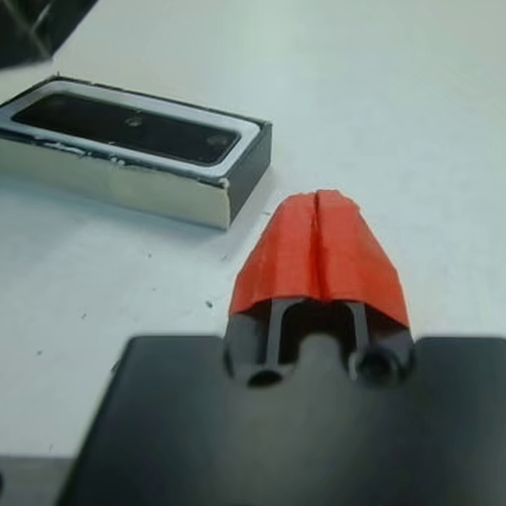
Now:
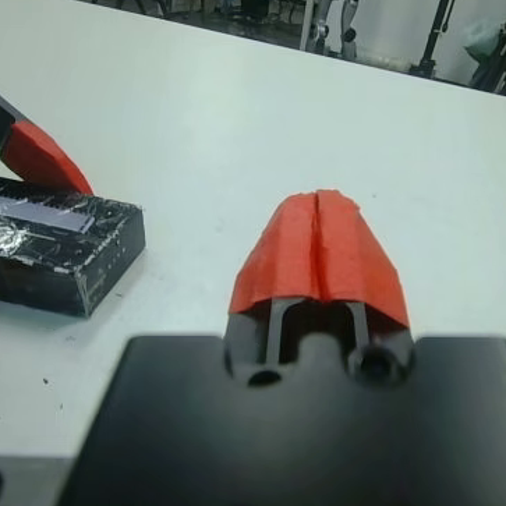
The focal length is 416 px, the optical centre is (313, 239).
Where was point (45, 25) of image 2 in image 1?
out of view
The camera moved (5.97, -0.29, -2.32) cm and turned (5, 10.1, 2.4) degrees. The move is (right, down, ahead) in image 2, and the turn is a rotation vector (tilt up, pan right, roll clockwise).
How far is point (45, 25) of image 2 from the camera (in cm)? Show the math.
Match in image 1: out of view, so can't triangulate
Estimated depth ~ 42.8 cm
